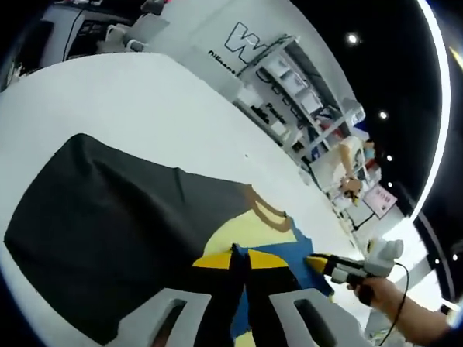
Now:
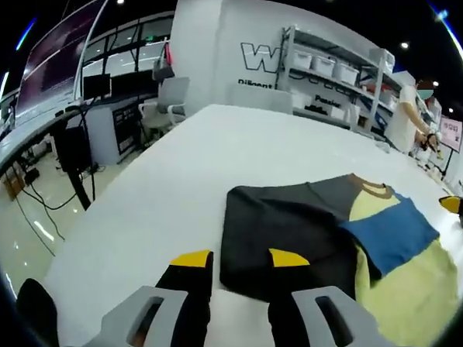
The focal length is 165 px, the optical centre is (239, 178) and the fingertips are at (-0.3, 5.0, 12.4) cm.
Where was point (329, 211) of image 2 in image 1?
[171, 217]
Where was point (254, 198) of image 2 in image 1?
[87, 156]
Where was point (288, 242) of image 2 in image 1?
[87, 236]
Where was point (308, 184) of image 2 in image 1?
[177, 171]
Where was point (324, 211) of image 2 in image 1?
[160, 215]
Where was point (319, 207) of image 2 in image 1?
[161, 207]
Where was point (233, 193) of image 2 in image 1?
[73, 139]
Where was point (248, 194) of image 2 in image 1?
[85, 146]
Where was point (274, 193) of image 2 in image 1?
[121, 162]
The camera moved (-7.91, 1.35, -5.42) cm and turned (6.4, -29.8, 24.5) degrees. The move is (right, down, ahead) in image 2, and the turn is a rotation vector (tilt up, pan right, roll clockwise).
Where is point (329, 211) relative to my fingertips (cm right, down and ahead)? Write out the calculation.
Match in image 1: (171, 217)
Lens distortion: too large to triangulate
Estimated depth ≈ 18.3 cm
Right of the camera ≈ 11.3 cm
Down from the camera ≈ 4.1 cm
From the fingertips = (right, down, depth) - fingertips = (11.3, 4.1, 18.3) - (-0.3, 5.0, 12.4) = (11.6, -0.9, 5.9) cm
If I closed now, would that point be between the fingertips? no
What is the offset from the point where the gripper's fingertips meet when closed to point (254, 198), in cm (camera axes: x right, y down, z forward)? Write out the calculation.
Match in image 1: (87, 156)
Lens distortion: too large to triangulate
Estimated depth ≈ 20.3 cm
Right of the camera = (x - centre x) · depth / focal length = (254 - 239) · 20.3 / 165 = 1.8 cm
Down from the camera = (y - centre y) · depth / focal length = (198 - 178) · 20.3 / 165 = 2.5 cm
From the fingertips = (right, down, depth) - fingertips = (1.8, 2.5, 20.3) - (-0.3, 5.0, 12.4) = (2.1, -2.5, 7.9) cm
If I closed now, would that point be between the fingertips? no
